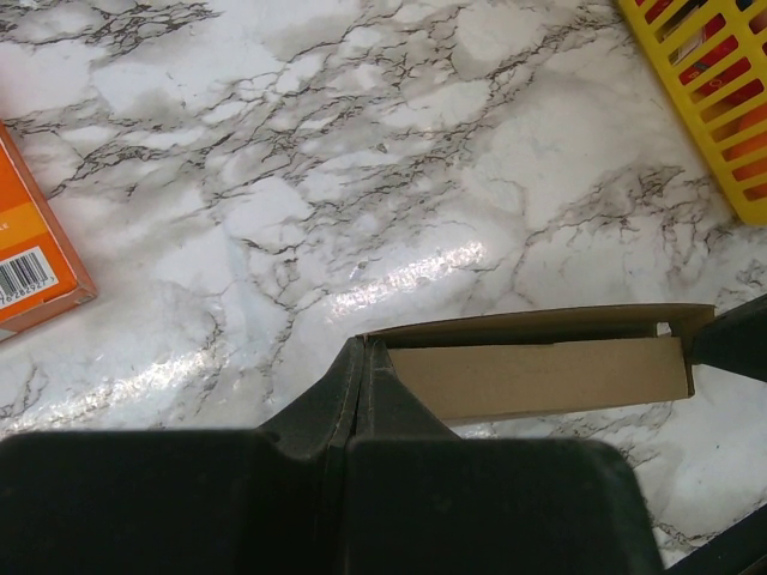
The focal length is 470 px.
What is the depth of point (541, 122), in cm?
29.5
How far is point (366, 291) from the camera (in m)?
0.248
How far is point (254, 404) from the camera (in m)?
0.224
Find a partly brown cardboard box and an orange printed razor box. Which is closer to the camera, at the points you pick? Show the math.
Partly brown cardboard box: at (505, 365), depth ≈ 16.1 cm
Orange printed razor box: at (46, 282), depth ≈ 19.2 cm
Compare the depths: 16.1 < 19.2
Closer: partly brown cardboard box
